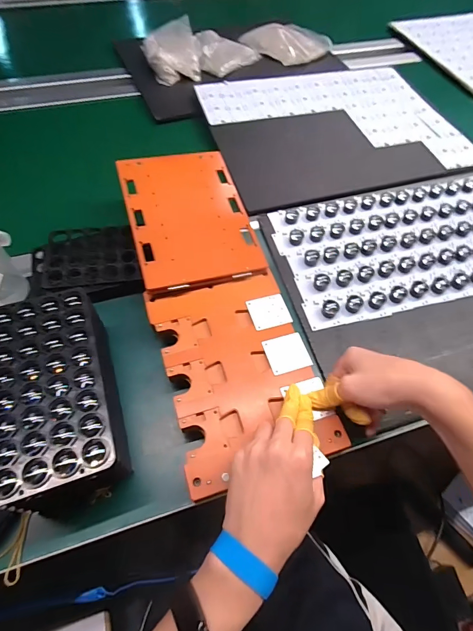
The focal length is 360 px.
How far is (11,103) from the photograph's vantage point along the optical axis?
2.394ft

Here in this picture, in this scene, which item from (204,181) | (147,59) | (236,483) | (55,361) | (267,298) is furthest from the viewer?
(147,59)

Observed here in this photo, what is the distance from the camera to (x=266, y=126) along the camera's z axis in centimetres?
69.9

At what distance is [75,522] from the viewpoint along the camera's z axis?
0.35 metres

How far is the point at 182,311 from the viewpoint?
0.45m

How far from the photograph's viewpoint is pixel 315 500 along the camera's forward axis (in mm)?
319

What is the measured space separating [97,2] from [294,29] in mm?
677

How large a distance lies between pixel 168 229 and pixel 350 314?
0.887 ft

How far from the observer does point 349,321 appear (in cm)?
48.1

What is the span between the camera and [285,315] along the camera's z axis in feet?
1.46

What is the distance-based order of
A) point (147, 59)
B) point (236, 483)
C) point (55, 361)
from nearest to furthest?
point (236, 483) < point (55, 361) < point (147, 59)

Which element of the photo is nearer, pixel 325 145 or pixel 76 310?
pixel 76 310

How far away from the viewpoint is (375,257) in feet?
1.76

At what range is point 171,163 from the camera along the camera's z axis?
54.6 centimetres

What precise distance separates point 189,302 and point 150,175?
0.700 ft

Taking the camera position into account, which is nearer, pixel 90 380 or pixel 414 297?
pixel 90 380

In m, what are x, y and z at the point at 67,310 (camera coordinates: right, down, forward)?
(-0.179, -0.005, 0.378)

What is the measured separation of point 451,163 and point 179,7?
0.97 meters

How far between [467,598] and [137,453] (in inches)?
31.96

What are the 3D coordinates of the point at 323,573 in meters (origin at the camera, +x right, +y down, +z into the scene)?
(0.107, 0.315, 0.438)

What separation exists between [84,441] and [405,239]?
1.669ft

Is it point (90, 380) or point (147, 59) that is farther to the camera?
point (147, 59)

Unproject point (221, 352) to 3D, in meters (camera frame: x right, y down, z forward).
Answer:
(-0.018, 0.043, 0.420)
